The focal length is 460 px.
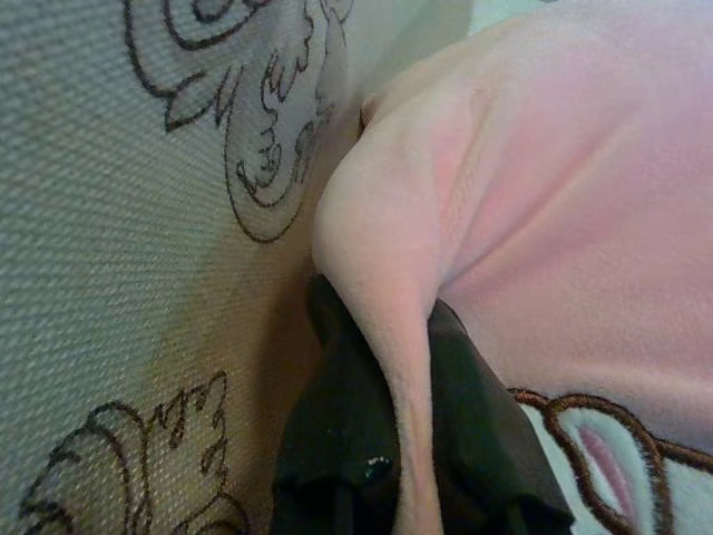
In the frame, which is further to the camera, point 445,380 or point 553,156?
point 553,156

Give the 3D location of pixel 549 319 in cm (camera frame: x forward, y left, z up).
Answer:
(9.1, -3.8, -0.9)

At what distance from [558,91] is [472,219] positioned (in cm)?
3.9

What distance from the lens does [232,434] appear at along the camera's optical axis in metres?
0.109

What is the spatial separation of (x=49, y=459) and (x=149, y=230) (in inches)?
1.60

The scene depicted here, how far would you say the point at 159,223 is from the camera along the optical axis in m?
0.084

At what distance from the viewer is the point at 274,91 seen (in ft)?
0.333

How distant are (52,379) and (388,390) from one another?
53mm

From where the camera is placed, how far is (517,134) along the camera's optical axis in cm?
9.6

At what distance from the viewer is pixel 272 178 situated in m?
0.109

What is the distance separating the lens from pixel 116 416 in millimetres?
84

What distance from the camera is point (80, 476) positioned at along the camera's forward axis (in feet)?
0.257

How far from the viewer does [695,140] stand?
99 millimetres

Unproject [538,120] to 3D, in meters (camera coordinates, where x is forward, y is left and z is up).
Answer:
(0.098, -0.038, 0.033)

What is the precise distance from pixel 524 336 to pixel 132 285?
2.94 inches

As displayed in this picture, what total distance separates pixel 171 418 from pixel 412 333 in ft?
0.199

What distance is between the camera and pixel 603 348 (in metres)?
0.087

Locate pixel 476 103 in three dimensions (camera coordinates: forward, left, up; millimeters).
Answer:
(96, -24, 36)

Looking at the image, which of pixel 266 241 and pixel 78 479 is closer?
pixel 78 479

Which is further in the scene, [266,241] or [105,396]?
[266,241]

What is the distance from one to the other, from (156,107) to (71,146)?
0.016 m
